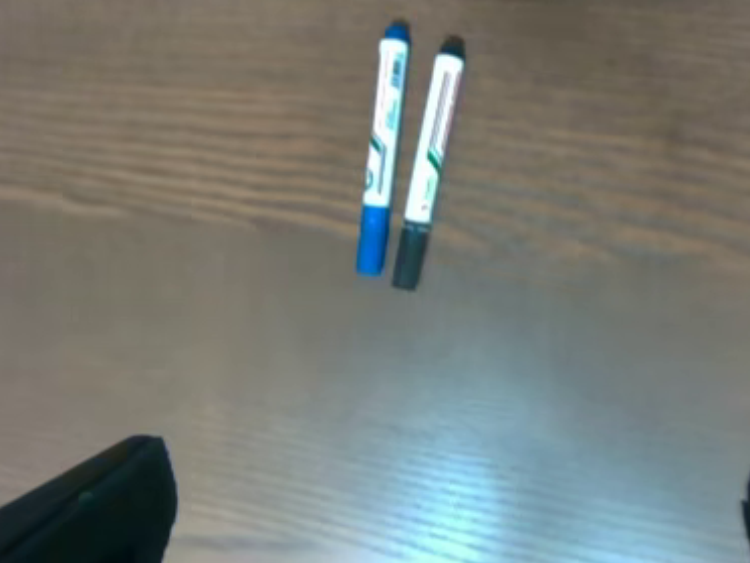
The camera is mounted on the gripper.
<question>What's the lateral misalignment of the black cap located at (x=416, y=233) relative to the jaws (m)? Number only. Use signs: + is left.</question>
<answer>0.021</answer>
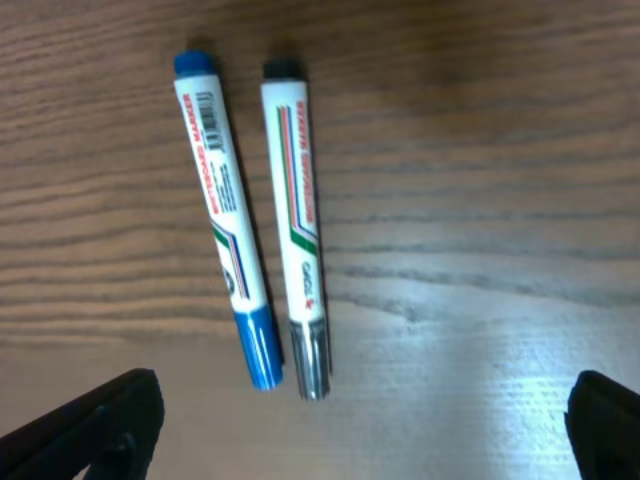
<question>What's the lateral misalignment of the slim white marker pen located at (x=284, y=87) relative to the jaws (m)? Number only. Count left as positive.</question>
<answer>0.025</answer>
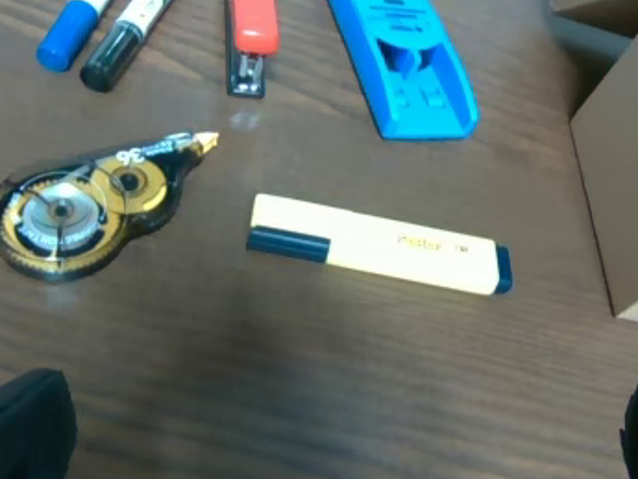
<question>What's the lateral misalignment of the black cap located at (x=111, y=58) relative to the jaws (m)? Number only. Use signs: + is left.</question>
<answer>0.107</answer>
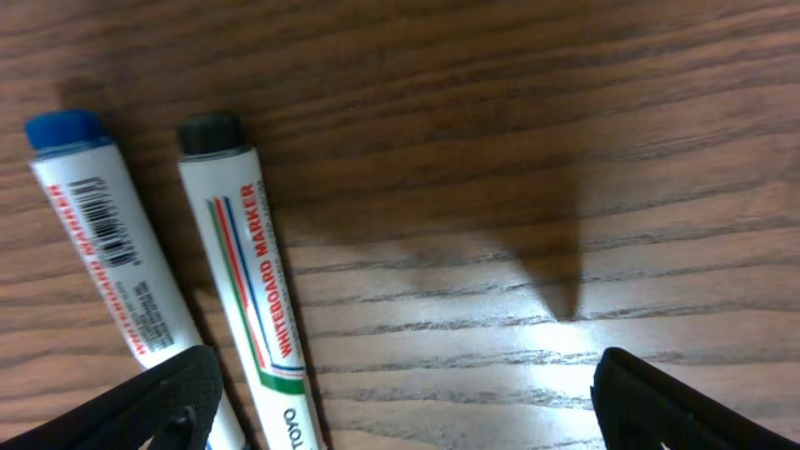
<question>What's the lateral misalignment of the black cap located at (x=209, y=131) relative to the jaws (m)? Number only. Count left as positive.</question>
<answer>0.039</answer>
